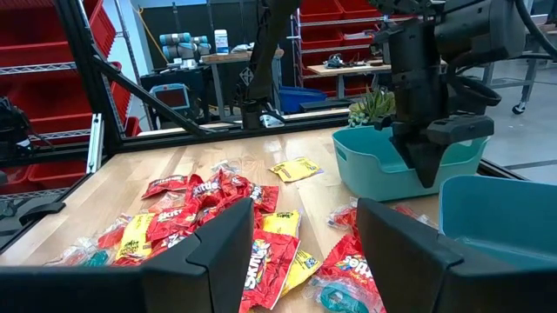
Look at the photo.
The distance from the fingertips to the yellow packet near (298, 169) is 0.424 metres.
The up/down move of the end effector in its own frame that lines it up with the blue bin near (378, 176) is 0.102 metres down.
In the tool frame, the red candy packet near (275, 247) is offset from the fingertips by 0.016 metres left, 0.141 metres down and 0.157 metres forward.
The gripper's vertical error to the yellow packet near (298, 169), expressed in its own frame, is 0.149 metres down.
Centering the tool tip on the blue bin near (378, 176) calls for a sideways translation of 0.122 metres right.
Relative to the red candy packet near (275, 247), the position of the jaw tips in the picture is higher.
